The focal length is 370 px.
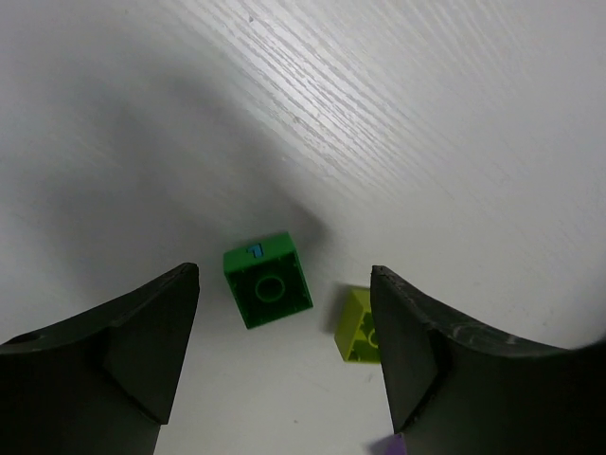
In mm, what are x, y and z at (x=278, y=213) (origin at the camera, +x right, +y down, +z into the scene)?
(-8, -8, 172)

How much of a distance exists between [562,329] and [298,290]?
191 mm

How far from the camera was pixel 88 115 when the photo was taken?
14.2 cm

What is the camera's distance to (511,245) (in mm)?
205

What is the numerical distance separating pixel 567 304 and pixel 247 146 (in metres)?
0.221

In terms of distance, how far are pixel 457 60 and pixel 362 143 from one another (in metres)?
0.055

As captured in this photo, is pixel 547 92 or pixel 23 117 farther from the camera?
pixel 547 92

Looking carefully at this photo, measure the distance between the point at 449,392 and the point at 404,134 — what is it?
0.126m

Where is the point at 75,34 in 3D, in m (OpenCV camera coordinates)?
(-0.079, -0.070, 0.132)

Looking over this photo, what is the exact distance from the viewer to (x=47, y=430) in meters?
0.065

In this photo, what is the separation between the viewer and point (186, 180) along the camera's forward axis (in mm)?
158

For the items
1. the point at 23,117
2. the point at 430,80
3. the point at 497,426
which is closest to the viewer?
the point at 497,426

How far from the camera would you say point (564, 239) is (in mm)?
211

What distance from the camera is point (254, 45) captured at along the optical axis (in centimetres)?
14.4

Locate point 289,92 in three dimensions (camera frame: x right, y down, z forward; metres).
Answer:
(-0.003, -0.057, 0.153)

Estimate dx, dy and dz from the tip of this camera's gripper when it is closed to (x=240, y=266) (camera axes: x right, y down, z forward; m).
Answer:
(-0.017, -0.002, 0.004)

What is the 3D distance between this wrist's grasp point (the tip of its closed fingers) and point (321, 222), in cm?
3.9

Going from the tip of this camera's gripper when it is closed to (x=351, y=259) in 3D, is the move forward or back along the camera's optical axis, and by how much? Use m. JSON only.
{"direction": "forward", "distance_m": 0.039}

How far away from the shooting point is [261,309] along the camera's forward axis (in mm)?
167

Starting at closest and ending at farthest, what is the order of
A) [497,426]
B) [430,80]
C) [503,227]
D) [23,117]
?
1. [497,426]
2. [23,117]
3. [430,80]
4. [503,227]

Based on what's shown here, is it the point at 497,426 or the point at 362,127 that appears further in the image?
the point at 362,127

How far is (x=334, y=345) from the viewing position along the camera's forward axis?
0.208 meters

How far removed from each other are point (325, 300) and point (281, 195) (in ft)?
0.203

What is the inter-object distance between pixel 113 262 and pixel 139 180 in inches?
1.58

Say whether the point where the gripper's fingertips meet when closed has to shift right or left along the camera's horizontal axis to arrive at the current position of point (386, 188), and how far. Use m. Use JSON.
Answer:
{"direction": "right", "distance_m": 0.049}

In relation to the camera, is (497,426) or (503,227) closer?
(497,426)

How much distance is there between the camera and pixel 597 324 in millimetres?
244
